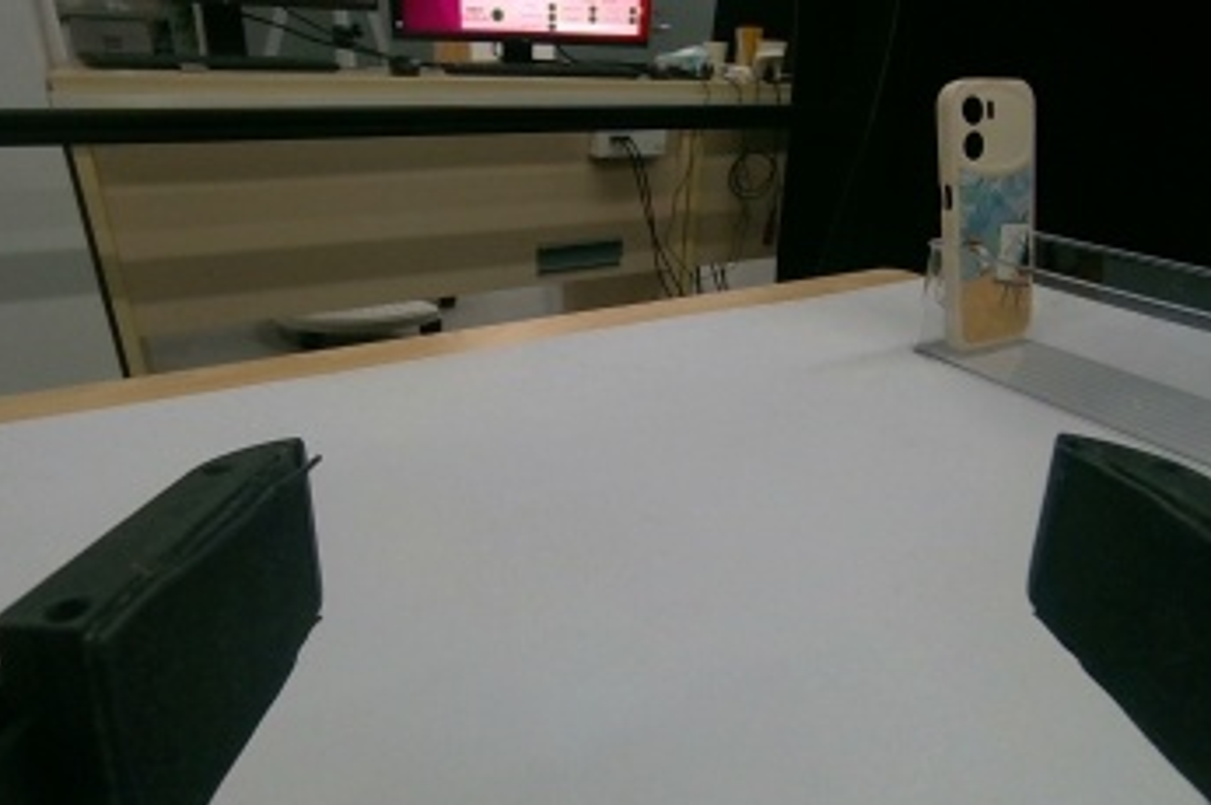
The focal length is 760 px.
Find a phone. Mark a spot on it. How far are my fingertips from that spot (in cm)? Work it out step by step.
Where the fingertips would meet: pixel (658, 469), depth ≈ 11.4 cm
Phone: pixel (981, 211), depth ≈ 47.9 cm
Ahead = object depth - fingertip depth = 47.9 - 11.4 = 36.5 cm
Right of the fingertips ≈ 23.6 cm
Down from the fingertips ≈ -13.9 cm
Total distance = √(ahead² + right² + down²) = √(36.5² + 23.6² + (-13.9)²) = 45.6 cm
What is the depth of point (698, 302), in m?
0.65
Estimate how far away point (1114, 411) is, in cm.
41.8
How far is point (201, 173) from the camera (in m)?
1.28
